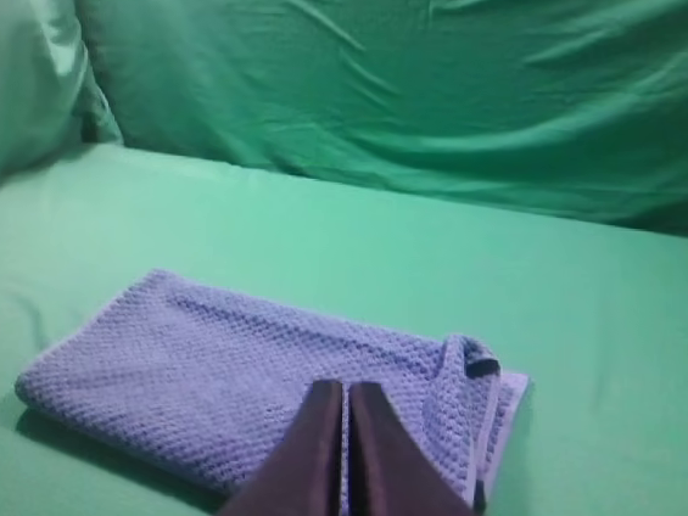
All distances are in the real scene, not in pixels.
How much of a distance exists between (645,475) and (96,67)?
0.97 m

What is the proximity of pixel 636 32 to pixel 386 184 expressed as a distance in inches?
14.17

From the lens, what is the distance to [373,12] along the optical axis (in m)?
0.77

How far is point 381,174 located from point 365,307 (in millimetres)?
304

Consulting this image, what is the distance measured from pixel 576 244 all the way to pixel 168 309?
18.06 inches

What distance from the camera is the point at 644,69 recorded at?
2.188ft

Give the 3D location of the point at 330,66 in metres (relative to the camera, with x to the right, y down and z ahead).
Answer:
(-0.019, -0.266, 0.829)

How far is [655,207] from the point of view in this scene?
72.0cm

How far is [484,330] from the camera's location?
1.900 ft

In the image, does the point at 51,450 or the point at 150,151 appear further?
the point at 150,151

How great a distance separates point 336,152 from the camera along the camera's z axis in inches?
34.92

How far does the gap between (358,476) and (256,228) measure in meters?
0.70

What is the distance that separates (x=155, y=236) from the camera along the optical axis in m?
0.78

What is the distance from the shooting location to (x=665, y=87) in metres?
0.66

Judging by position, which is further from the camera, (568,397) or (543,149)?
(543,149)

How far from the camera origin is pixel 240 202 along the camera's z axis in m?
0.84

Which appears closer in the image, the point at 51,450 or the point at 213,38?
the point at 51,450

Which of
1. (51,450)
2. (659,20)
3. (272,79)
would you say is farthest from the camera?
(272,79)

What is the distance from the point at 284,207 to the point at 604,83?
1.385 feet

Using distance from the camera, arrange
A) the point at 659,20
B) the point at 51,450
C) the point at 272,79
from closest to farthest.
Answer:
the point at 51,450
the point at 659,20
the point at 272,79

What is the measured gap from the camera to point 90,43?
0.97m

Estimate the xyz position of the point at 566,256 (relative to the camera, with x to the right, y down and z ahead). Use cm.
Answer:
(25.0, -0.2, 67.7)

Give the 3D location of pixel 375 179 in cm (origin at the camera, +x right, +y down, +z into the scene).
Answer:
(4.6, -11.5, 87.5)
